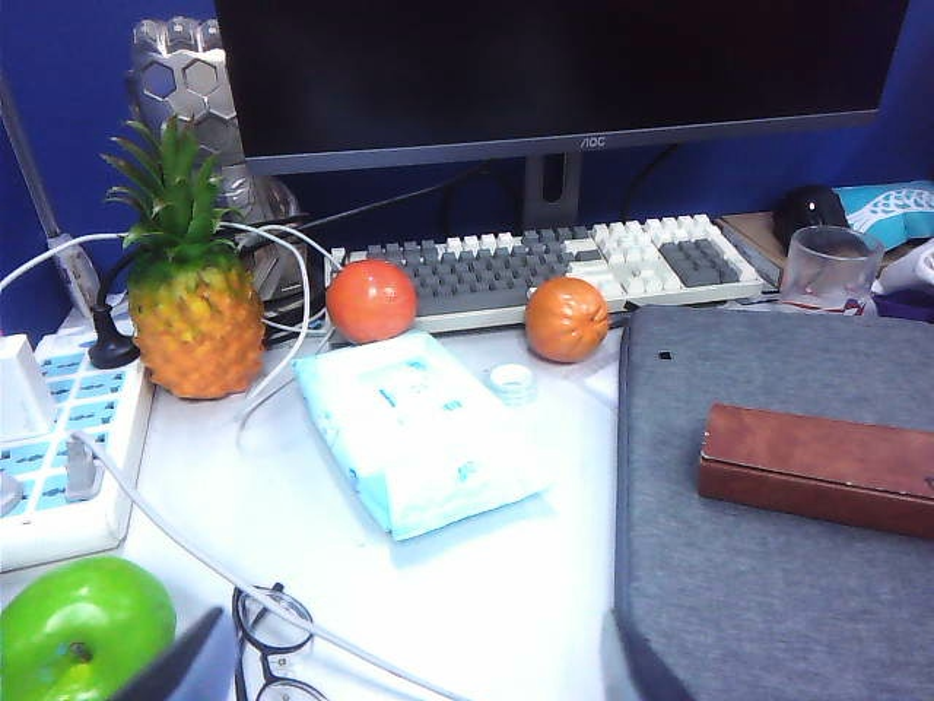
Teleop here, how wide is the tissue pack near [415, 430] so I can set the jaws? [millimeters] about 126 mm
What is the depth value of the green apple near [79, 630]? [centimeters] about 31.1 cm
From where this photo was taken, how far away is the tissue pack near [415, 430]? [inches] about 18.1 in
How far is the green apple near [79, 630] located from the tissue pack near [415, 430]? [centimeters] about 22.0 cm
